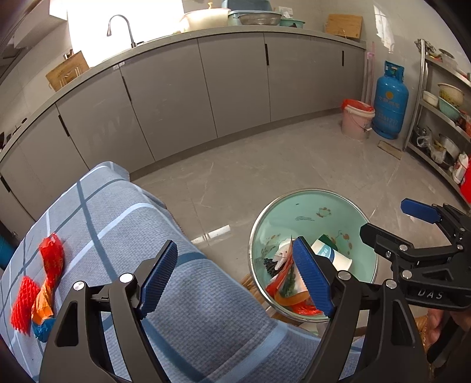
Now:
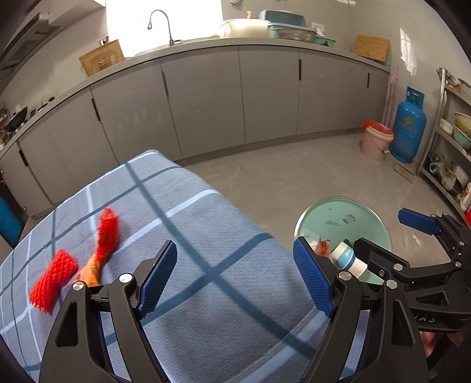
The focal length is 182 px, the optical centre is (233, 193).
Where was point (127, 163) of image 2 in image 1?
[79, 181]
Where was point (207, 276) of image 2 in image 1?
hidden
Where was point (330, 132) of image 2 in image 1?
[308, 116]
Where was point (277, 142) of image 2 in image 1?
[251, 132]
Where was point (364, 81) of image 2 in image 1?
[339, 59]
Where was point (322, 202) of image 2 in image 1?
[284, 198]
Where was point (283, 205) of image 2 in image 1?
[260, 198]
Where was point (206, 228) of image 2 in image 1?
[127, 250]
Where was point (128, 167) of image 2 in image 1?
[79, 186]
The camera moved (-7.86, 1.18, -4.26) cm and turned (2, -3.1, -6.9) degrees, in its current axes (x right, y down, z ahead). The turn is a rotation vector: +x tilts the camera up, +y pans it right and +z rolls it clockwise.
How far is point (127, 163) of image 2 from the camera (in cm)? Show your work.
Same point in image 1: (79, 181)
Lens distortion: too large to triangulate
Depth by eye ≈ 34.9 cm
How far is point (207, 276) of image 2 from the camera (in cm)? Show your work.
Same point in image 1: hidden, so can't triangulate
Depth by eye ≈ 16.6 cm
